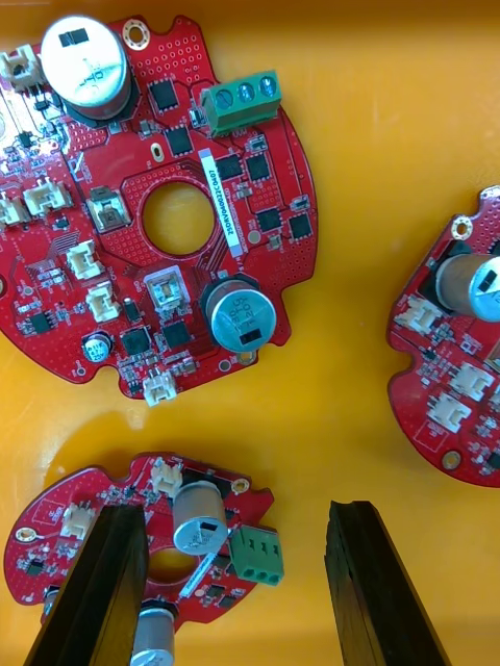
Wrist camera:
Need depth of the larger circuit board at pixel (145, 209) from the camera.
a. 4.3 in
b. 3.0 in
a. 4.3 in
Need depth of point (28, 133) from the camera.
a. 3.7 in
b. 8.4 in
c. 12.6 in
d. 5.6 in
a. 3.7 in
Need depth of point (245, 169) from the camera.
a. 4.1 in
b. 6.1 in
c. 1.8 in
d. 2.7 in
a. 4.1 in
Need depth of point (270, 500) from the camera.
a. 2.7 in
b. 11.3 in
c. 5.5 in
c. 5.5 in
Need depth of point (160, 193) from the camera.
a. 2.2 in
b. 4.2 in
b. 4.2 in
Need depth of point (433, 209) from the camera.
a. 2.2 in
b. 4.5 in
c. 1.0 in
b. 4.5 in
